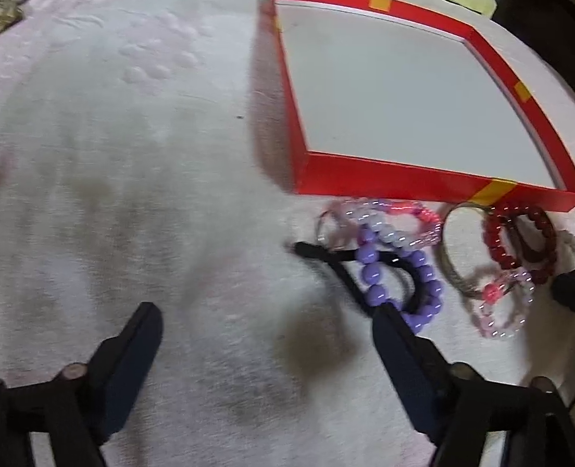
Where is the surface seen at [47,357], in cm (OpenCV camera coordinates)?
(-11.0, 6.0, 11.0)

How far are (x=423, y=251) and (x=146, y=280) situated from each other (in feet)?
0.468

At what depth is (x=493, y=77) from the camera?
0.285 metres

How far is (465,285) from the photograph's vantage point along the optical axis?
0.518 feet

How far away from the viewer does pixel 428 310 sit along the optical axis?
5.60 inches

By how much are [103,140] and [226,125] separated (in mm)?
79

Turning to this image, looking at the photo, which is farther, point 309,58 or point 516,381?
point 309,58

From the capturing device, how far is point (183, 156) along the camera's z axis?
0.561ft

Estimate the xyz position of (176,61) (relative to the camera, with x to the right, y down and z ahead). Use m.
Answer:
(-0.085, -0.135, 0.213)

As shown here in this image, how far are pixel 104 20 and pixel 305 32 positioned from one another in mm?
220

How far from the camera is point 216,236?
0.494ft

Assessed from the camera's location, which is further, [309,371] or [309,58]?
[309,58]

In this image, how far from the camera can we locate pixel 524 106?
9.85 inches

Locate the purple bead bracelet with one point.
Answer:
[421,276]

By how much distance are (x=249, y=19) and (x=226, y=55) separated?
73 millimetres

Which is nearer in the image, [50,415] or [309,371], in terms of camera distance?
[50,415]

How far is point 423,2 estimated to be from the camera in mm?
413

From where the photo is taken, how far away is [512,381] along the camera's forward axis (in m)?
0.136
